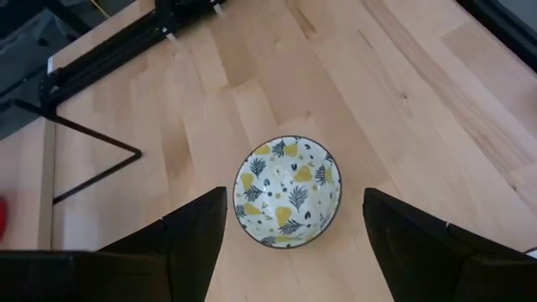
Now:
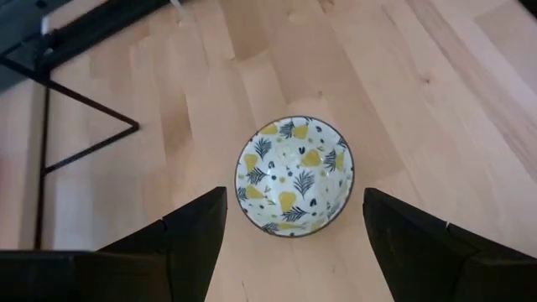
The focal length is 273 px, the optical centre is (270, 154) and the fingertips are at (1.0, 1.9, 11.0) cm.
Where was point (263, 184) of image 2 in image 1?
[260, 201]
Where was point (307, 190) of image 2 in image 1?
[301, 204]
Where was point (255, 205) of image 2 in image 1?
[253, 221]
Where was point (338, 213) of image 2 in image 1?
[329, 223]
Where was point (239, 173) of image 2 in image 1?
[237, 191]
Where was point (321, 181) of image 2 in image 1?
[314, 195]
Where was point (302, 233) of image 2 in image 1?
[298, 244]
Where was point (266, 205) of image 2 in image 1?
[263, 221]
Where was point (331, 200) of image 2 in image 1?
[324, 211]
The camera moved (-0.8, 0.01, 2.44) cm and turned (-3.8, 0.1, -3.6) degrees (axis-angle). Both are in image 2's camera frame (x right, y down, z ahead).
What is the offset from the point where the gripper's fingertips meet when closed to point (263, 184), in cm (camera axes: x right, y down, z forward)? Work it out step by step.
In image 1: (260, 201)
Lens distortion: small
Without the rotation = (260, 201) rotated by (3.8, -0.1, 3.6) degrees = (257, 182)
Shift in x = 257 - 263 = -6 px, too small to triangulate
Estimated depth ≈ 30.7 cm
Right of the camera = (x - centre x) * depth / focal length = (263 - 270) * 30.7 / 273 = -0.8 cm
Down from the camera = (y - centre y) * depth / focal length = (184 - 154) * 30.7 / 273 = 3.4 cm
From the fingertips = (right, down, depth) - fingertips = (-0.8, 3.4, 30.7) - (1.0, 1.9, 11.0) = (-1.8, 1.5, 19.7) cm
If I closed now, would that point be between the fingertips? no
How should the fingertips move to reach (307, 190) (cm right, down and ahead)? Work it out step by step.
In image 1: (301, 204)
Lens distortion: small
Without the rotation = (301, 204) rotated by (3.8, -0.1, 3.6) degrees = (298, 187)
Shift in x = 298 - 307 = -9 px, too small to triangulate
Estimated depth ≈ 30.1 cm
Right of the camera ≈ 4.0 cm
Down from the camera ≈ 4.1 cm
From the fingertips = (right, down, depth) - fingertips = (4.0, 4.1, 30.1) - (1.0, 1.9, 11.0) = (3.0, 2.2, 19.1) cm
If I closed now, would that point be between the fingertips? no
